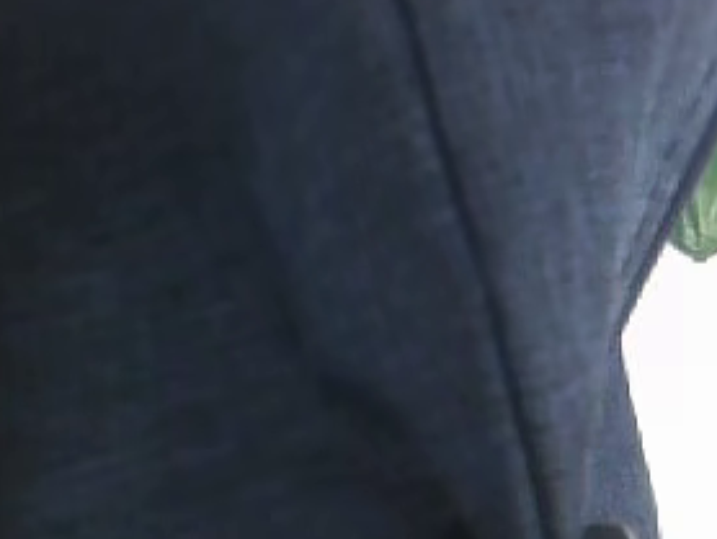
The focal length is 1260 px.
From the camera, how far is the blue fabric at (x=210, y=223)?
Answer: 13.1 cm
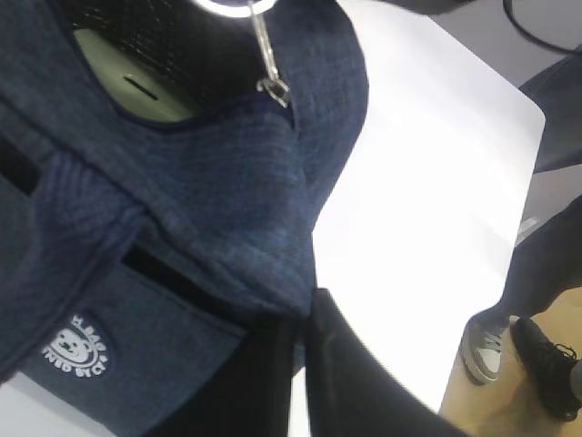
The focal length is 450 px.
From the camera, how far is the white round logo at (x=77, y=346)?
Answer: 14.7 cm
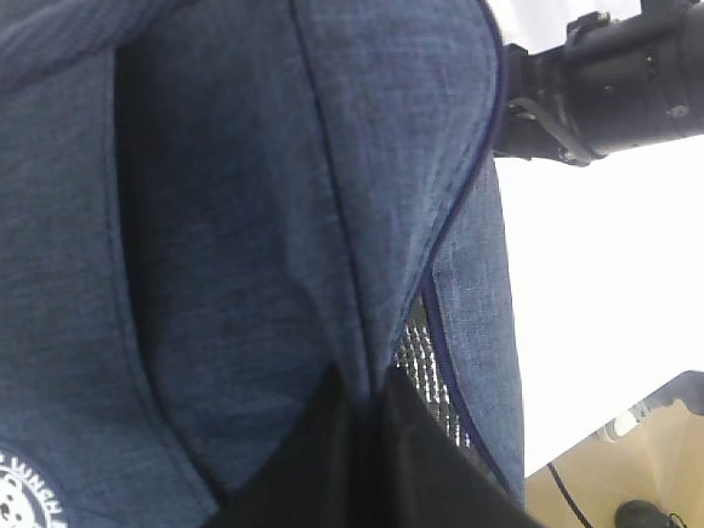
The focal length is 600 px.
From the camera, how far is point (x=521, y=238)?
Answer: 40.9 cm
